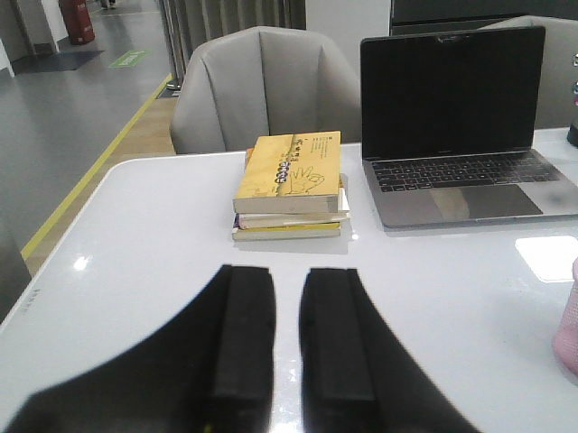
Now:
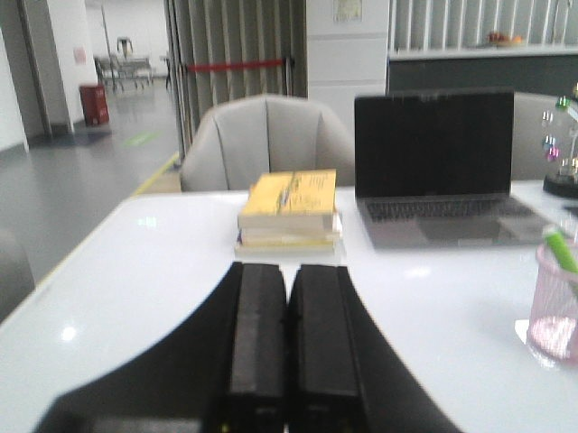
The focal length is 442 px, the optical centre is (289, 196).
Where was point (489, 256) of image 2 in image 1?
[510, 235]
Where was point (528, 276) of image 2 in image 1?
[553, 263]
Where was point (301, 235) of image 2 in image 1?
[304, 217]
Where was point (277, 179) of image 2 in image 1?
[276, 143]
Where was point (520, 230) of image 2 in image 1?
[544, 202]
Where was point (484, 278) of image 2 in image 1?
[505, 266]
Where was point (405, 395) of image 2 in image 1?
on the gripper
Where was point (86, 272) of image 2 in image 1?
[73, 266]
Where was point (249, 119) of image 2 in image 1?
[242, 56]
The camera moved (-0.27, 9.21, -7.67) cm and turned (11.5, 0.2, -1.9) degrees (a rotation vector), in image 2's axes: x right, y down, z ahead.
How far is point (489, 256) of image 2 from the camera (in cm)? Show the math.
In image 1: (510, 235)
Lens distortion: small
With the camera's turn undone = (510, 235) rotated by (-11.5, -0.2, 1.9) degrees = (514, 335)
Shift in y = 335 - 256 = 79 px
Pixels from centre = 335 - 196 = 139 px
Depth = (focal length * move down - pixels from centre * move ahead) / shift = (442 * 9.21 - 139 * (-7.67)) / 79 = (4070.82 - (-1066.13)) / 79 = 5136.95 / 79 = 65.0 cm
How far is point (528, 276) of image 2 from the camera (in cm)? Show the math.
In image 1: (553, 263)
Lens distortion: small
With the camera's turn undone = (553, 263) rotated by (-11.5, -0.2, 1.9) degrees = (561, 367)
Shift in y = 367 - 276 = 91 px
Pixels from centre = 367 - 196 = 171 px
Depth = (focal length * move down - pixels from centre * move ahead) / shift = (442 * 9.21 - 171 * (-7.67)) / 91 = (4070.82 - (-1311.57)) / 91 = 5382.39 / 91 = 59.1 cm
